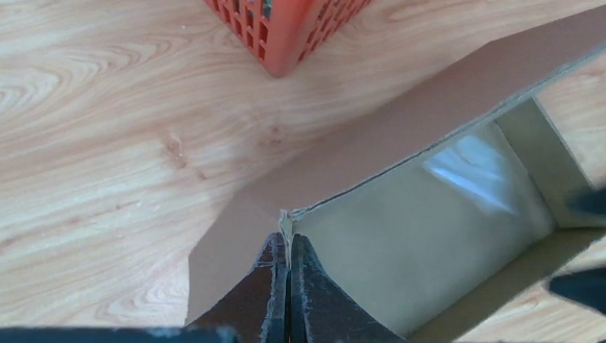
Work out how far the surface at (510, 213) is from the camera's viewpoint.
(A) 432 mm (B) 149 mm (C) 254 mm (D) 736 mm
A
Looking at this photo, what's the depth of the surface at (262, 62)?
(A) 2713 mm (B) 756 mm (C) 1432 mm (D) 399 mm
D
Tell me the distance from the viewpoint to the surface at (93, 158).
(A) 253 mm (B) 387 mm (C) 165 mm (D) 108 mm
B
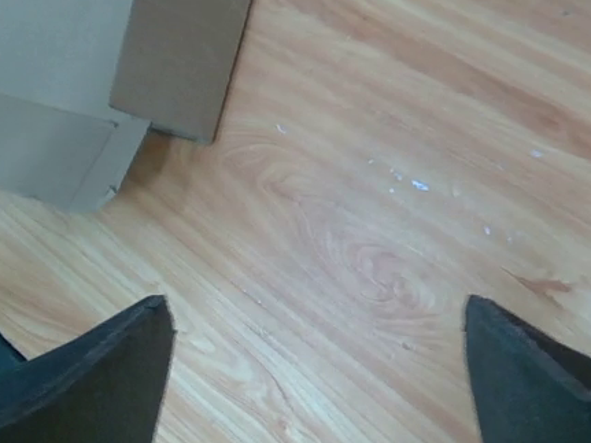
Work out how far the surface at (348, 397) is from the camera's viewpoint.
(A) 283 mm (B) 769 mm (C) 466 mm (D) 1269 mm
A
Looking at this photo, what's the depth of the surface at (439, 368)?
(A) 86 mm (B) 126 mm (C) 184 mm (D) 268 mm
D
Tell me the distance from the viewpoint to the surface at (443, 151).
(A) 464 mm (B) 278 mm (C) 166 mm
B
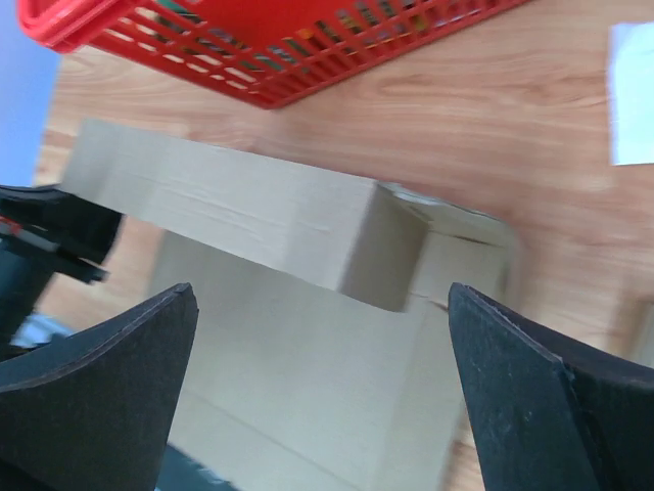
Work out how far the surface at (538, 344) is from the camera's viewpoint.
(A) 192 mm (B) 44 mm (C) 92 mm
C
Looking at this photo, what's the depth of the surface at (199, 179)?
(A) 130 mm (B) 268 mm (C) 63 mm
B
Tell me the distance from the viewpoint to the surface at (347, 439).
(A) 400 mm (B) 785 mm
A
